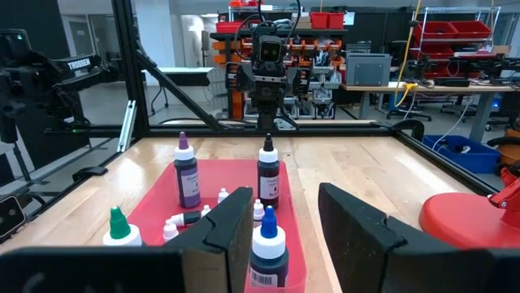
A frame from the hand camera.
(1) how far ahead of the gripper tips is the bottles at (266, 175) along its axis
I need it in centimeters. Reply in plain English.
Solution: About 25.8 centimeters.
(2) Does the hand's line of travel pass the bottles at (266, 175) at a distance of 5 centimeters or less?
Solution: no
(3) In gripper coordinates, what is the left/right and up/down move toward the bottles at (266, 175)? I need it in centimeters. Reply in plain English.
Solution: Shift 0.2 centimeters to the left and 12.2 centimeters down.
